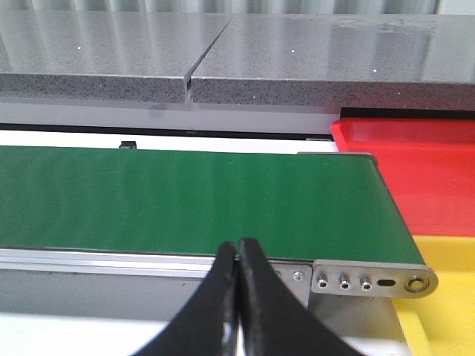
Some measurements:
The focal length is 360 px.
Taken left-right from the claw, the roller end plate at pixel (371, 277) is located 8.6 centimetres to the right.
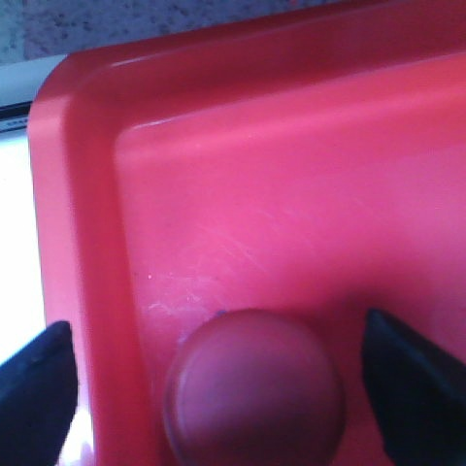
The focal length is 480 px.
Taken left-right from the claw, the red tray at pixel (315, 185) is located 3.6 centimetres to the right.
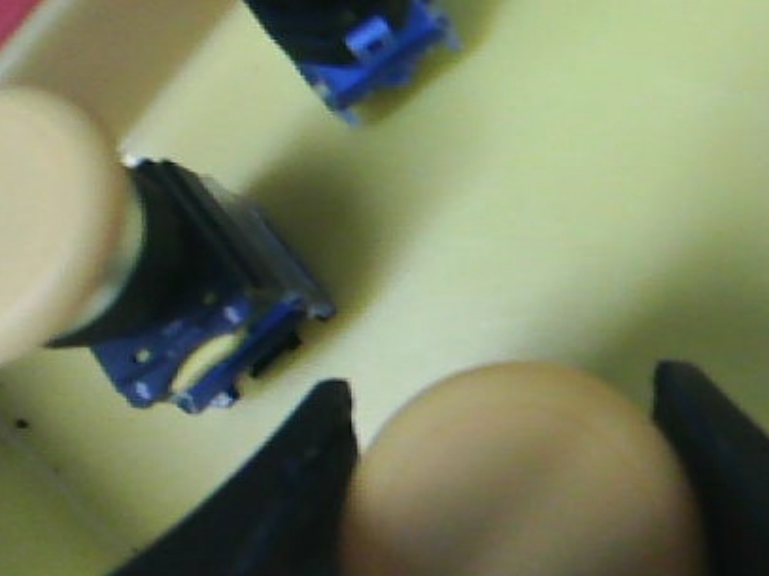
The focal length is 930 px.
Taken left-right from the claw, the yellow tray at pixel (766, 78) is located 5.0 centimetres to the right.
